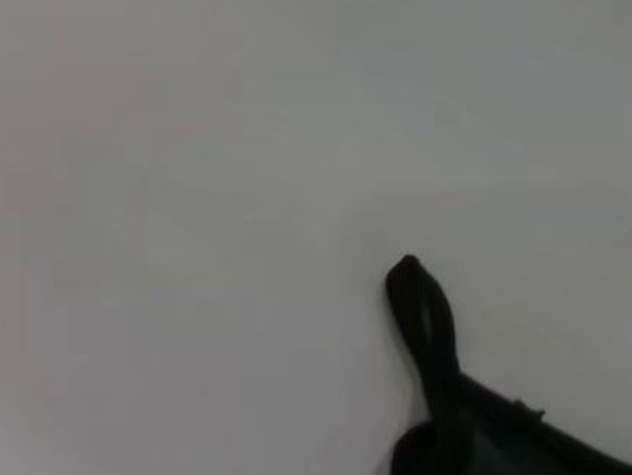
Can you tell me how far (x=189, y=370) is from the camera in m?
0.264

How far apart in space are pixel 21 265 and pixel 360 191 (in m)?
0.112

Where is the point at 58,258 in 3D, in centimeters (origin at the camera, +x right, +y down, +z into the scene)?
(-8.1, 0.7, 28.7)

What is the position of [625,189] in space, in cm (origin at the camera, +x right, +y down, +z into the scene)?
(10.7, -1.6, 31.2)

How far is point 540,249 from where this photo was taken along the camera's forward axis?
0.971 feet

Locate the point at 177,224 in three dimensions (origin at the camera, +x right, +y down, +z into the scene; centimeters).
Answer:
(-4.5, -0.4, 29.7)

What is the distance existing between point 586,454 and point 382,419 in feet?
0.183

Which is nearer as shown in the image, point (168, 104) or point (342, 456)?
point (342, 456)

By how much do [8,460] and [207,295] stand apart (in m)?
0.073

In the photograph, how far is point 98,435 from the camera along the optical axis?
0.251 meters

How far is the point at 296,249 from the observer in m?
0.293

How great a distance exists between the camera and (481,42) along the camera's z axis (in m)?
0.357

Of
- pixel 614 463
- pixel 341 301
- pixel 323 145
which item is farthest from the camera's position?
pixel 323 145

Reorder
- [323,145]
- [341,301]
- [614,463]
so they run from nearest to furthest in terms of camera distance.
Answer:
[614,463], [341,301], [323,145]

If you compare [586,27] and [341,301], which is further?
[586,27]

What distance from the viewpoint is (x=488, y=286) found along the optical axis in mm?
286

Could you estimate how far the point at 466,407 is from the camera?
0.252 meters

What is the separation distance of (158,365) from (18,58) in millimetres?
145

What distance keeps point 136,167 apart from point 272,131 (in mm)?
50

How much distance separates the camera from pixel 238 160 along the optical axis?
0.316m

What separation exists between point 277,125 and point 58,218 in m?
0.083

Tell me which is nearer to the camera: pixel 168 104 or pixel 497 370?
pixel 497 370

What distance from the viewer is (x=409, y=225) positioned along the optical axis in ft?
0.985
